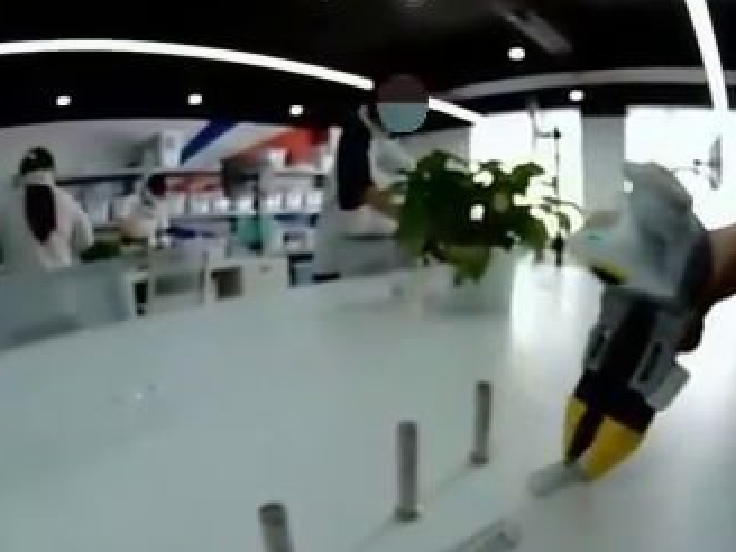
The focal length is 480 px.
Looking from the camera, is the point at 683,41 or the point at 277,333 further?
the point at 683,41

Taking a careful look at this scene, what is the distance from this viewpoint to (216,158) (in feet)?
15.197

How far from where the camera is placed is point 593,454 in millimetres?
266

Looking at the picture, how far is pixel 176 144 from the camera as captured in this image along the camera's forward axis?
14.381 feet

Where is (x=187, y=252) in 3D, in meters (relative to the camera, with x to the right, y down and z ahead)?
(-1.181, -0.192, 2.977)

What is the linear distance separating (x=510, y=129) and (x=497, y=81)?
2.038 feet

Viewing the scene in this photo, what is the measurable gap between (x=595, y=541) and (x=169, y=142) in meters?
4.870

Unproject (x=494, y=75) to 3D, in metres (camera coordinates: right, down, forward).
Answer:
(1.215, -2.131, 4.519)

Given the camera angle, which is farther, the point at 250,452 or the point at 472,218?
the point at 472,218

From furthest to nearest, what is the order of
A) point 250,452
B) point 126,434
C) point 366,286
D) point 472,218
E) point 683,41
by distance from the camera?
point 683,41
point 366,286
point 472,218
point 126,434
point 250,452

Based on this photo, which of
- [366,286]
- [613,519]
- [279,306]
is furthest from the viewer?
[366,286]

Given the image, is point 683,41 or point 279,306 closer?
point 279,306

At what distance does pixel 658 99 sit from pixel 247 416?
4769mm

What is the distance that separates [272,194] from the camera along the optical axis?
447.8 centimetres

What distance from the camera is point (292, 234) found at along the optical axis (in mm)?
4244

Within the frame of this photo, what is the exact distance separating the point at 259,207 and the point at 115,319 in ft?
10.765

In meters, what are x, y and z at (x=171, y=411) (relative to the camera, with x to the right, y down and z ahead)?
(-0.204, 0.129, 0.445)

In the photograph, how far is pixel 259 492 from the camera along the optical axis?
0.286m

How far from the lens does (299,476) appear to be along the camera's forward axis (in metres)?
0.308

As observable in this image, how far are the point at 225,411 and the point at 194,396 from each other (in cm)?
7.8

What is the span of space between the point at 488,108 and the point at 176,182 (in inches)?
133.05

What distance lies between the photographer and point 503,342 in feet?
2.215

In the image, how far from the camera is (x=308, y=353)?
2.162 feet
